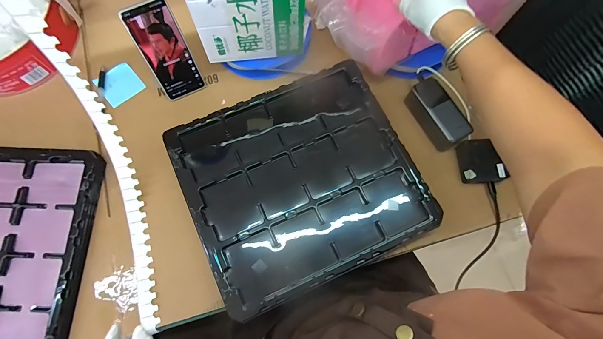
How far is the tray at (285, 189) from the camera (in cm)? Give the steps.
Edges: (196, 233), (406, 150)
Physical size ~ 38.4 cm
Size in pixels = sqrt((406 - 196)**2 + (233 - 150)**2) = 226 px
Focal length ~ 300 px
Distance from the camera = focal length * physical size / size in pixels = 300 * 38.4 / 226 = 51.0 cm
